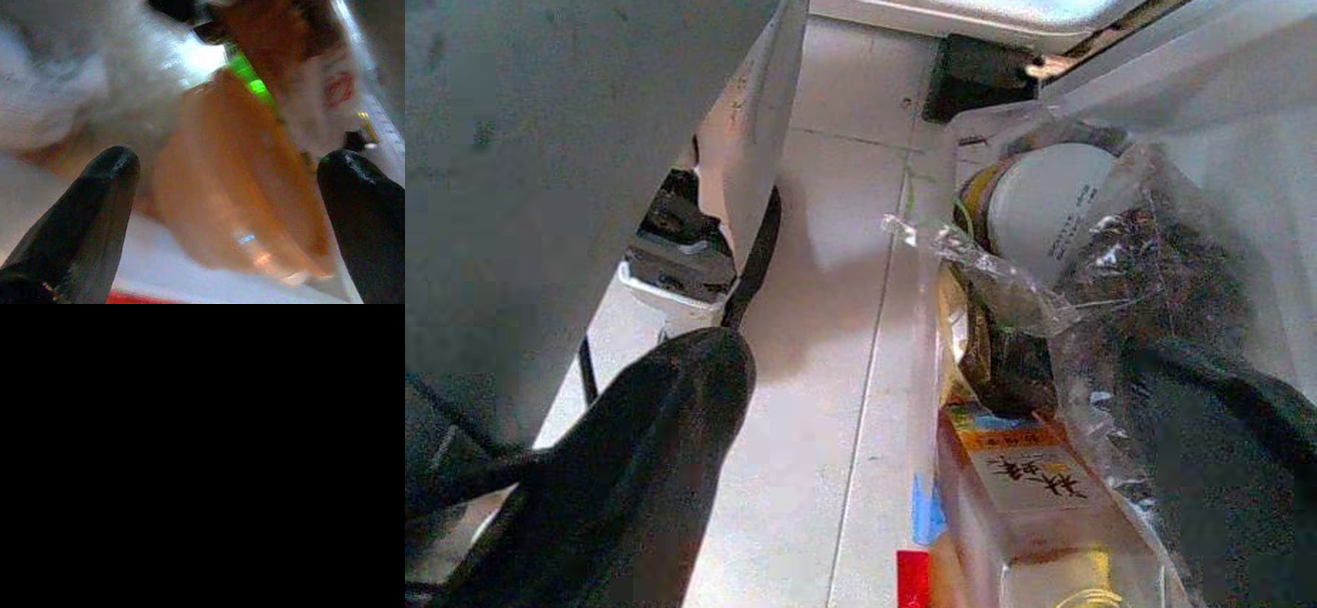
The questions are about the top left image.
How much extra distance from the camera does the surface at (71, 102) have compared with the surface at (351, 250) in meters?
0.112 m.
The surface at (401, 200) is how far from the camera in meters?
0.069 m.
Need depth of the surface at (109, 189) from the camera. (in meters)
0.074 m.
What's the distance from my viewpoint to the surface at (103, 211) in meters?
0.069 m.
